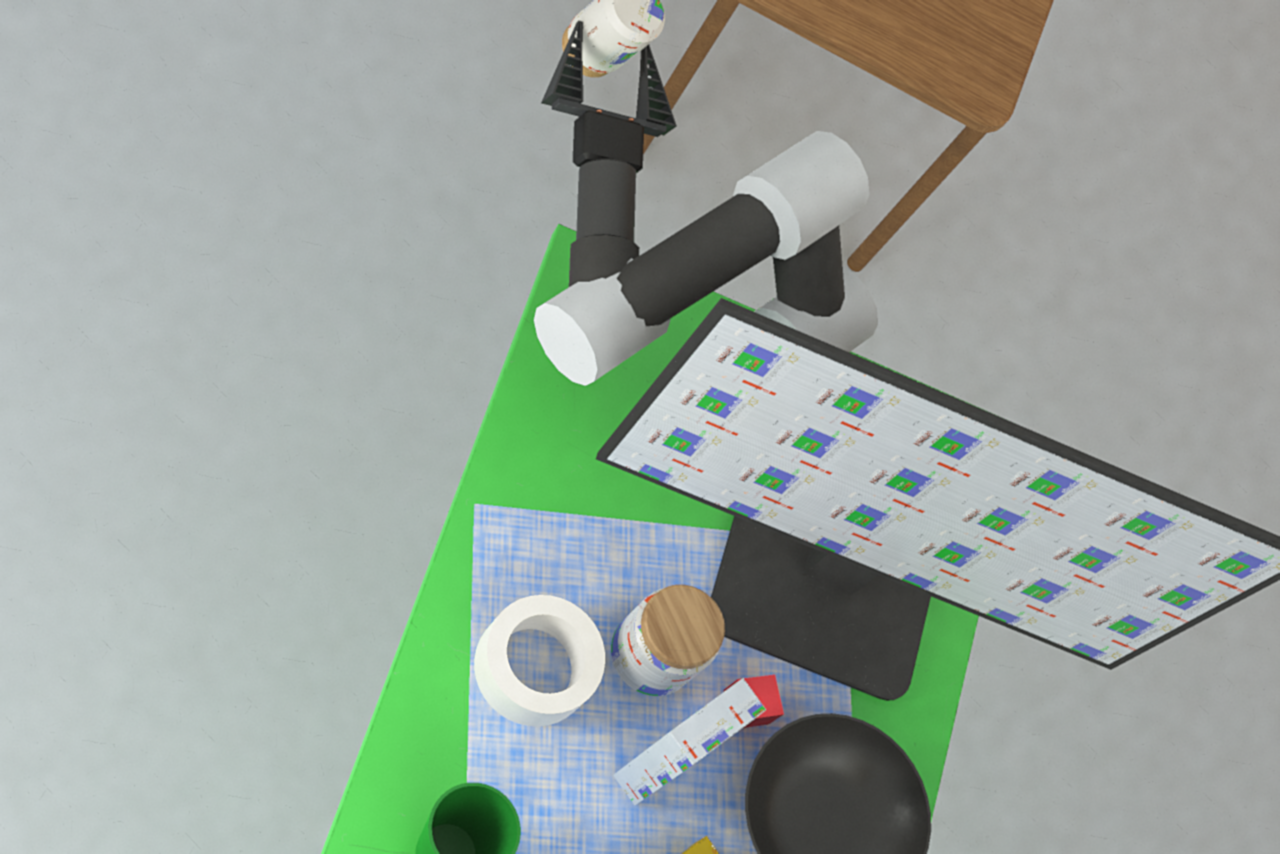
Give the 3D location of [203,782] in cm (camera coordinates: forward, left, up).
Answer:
(259.5, 54.5, -44.4)

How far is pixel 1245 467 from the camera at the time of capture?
3.282 meters

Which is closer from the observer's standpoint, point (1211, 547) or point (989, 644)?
point (1211, 547)

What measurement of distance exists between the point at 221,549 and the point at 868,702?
102.2 cm

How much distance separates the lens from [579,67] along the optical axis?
193.3cm

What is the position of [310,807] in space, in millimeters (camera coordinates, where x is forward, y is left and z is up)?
(2624, 416, -480)

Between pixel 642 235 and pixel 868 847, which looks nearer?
pixel 868 847

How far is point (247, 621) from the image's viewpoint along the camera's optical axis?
105.87 inches

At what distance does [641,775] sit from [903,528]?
12.94 inches

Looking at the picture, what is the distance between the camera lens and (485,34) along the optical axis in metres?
3.144

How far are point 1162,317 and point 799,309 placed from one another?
1579mm

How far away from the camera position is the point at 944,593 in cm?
199.7

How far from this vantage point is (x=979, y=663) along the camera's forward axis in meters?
3.001

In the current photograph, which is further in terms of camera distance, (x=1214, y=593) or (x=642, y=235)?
(x=642, y=235)

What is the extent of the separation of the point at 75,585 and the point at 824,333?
117.2cm

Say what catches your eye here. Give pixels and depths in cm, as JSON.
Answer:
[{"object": "jar", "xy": [615, 32], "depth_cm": 191.9}, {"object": "monitor", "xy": [914, 512], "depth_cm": 187.0}]

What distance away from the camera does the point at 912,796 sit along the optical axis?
6.527ft

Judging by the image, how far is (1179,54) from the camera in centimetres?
357.0
